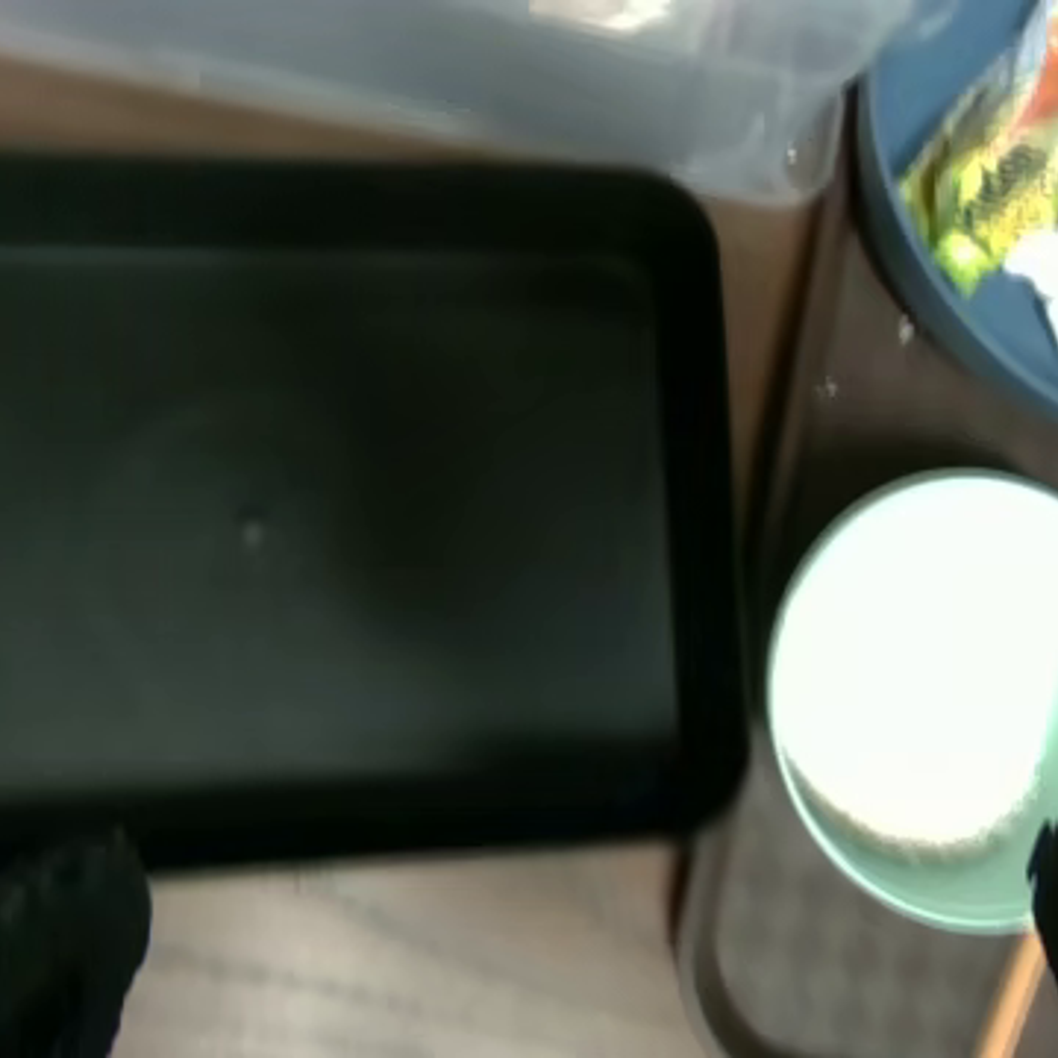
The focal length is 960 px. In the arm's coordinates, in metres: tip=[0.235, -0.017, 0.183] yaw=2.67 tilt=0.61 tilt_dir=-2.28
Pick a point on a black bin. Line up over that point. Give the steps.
Black bin: at (224, 468)
Where the gripper would land: (470, 731)
Gap right in the picture ≈ -0.074 m
Gap up in the picture ≈ 0.077 m
Picture right, in the arm's axes = (cos(yaw), sin(yaw)) = (cos(2.67), sin(2.67)) = (-0.891, 0.454)
Picture up, in the arm's axes = (-sin(yaw), cos(yaw)) = (-0.454, -0.891)
Move = gap right * picture right + gap up * picture up = -0.074 * (-0.891, 0.454) + 0.077 * (-0.454, -0.891) = (0.031, -0.102) m
New position = tip + move = (0.235, -0.017) + (0.031, -0.102) = (0.266, -0.119) m
Distance to move = sqrt(0.031^2 + (-0.102)^2) = 0.107 m
Lined up before moving (within 0.02 m)? 0.107 >= 0.02, so no
